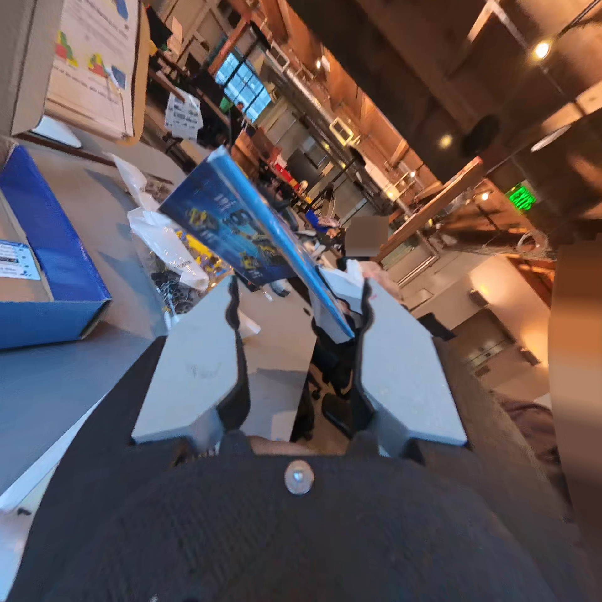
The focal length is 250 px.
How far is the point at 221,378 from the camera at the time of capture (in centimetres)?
7.4

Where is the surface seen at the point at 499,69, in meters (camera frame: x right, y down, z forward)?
(2.201, -2.562, 2.798)

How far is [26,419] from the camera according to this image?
17.6 cm

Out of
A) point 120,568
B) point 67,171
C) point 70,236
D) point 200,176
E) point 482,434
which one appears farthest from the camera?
point 67,171

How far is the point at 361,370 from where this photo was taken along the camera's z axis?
0.252 feet

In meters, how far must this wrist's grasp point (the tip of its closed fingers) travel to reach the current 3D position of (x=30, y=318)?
0.199

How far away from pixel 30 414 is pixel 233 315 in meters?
0.197

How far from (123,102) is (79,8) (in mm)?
116

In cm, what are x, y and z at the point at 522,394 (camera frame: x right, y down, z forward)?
(427.8, 180.5, 487.1)

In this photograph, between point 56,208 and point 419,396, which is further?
point 56,208

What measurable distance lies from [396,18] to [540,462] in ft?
15.454

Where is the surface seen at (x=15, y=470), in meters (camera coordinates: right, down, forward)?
(-0.178, 0.106, 0.158)

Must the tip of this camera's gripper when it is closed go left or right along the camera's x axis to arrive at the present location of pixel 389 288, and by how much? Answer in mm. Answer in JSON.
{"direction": "right", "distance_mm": 94}

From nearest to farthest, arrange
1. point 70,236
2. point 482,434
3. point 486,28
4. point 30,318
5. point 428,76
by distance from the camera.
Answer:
point 482,434 < point 30,318 < point 70,236 < point 486,28 < point 428,76

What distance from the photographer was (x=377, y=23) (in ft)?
10.434

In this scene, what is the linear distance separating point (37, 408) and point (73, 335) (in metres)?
0.063

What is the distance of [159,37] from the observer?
3323 mm

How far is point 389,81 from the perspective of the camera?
3.421 metres

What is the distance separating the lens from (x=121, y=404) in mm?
67

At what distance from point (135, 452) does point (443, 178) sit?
14.468 feet

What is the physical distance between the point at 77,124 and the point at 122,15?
0.203 m

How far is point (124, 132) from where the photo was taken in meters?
0.463

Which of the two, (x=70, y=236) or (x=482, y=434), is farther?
(x=70, y=236)

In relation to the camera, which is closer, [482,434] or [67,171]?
[482,434]

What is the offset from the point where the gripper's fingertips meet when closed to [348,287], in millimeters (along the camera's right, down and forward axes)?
(37, 5, 44)

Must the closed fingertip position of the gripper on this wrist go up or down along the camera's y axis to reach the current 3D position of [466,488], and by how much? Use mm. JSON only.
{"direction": "down", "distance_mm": 53}

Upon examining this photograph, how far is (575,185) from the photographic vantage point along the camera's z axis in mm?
3099
